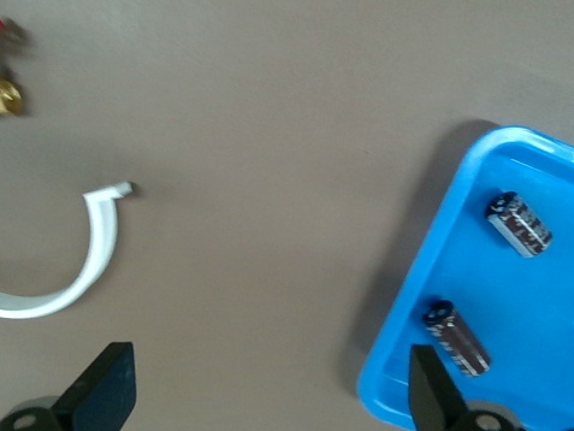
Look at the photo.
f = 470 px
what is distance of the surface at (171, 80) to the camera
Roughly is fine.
36cm.
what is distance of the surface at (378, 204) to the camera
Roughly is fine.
38cm.
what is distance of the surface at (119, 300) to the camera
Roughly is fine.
41cm.
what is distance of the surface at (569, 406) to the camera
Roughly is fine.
42cm.
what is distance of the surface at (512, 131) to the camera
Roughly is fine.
33cm.
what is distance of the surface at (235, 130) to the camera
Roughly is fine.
37cm.
